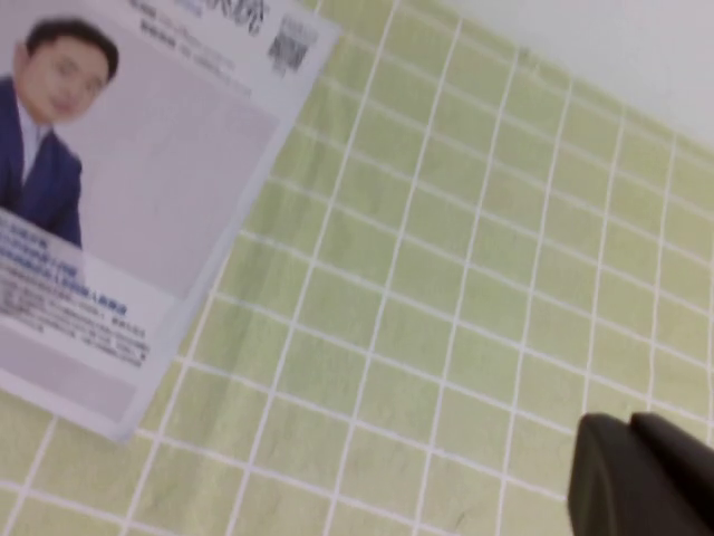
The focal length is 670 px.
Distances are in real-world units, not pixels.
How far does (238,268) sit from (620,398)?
0.856ft

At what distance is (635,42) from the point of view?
484 millimetres

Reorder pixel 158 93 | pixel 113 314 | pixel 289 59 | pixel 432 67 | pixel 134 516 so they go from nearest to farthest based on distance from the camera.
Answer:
pixel 134 516
pixel 113 314
pixel 158 93
pixel 289 59
pixel 432 67

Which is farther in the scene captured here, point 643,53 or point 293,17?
point 643,53

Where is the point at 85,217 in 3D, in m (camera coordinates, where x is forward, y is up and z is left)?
(0.360, 0.035, 0.142)

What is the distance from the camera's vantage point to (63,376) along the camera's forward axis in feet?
1.091

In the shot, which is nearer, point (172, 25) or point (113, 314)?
point (113, 314)

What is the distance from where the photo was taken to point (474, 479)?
1.280 feet

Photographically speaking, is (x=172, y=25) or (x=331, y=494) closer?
(x=331, y=494)

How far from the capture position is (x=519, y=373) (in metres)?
0.424

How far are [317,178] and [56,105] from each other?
0.493 ft

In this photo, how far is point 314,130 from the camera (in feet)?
1.403

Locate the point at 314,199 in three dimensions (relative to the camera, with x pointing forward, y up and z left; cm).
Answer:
(41.3, 5.1, 2.5)

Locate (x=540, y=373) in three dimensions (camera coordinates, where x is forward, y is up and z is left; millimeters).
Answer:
(429, -58, -117)

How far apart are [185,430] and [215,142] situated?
0.549 ft

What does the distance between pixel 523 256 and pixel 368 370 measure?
0.141 m

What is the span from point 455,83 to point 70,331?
0.303 metres

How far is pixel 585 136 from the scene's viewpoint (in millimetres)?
508

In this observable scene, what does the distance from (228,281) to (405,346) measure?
0.111 metres

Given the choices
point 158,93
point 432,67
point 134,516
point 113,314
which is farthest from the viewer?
point 432,67

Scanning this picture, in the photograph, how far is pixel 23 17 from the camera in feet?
1.246

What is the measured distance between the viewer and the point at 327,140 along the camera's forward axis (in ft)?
1.407

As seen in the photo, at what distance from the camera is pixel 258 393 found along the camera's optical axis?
36.4cm
